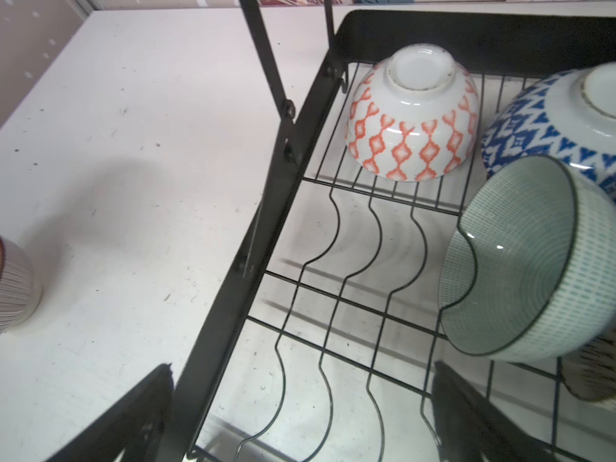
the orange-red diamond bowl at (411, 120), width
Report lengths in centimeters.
10.0 centimeters
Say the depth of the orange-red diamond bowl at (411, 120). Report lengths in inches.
7.7 inches
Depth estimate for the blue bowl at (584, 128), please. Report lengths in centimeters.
16.4 centimeters
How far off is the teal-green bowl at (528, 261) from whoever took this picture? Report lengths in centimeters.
16.2 centimeters
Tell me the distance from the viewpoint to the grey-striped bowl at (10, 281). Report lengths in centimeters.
24.0 centimeters
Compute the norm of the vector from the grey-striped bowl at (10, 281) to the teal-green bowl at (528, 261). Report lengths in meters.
0.420 meters
